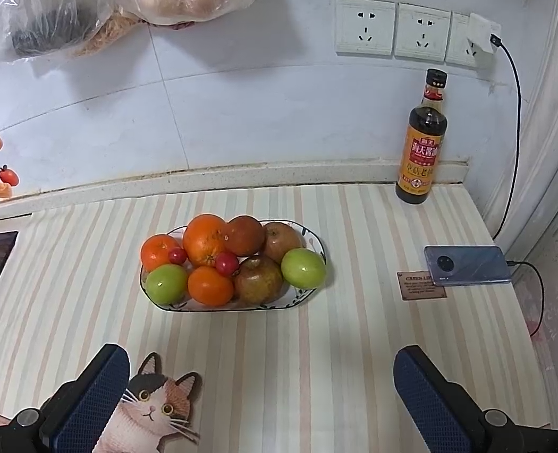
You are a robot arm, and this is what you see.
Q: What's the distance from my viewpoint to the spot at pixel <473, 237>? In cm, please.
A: 51.4 cm
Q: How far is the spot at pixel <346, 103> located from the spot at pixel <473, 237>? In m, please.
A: 0.318 m
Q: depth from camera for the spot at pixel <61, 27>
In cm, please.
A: 28.1 cm
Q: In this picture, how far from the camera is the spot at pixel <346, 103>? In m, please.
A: 0.504 m
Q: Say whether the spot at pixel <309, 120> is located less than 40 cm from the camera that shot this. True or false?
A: false
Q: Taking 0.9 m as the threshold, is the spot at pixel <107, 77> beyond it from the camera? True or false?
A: false
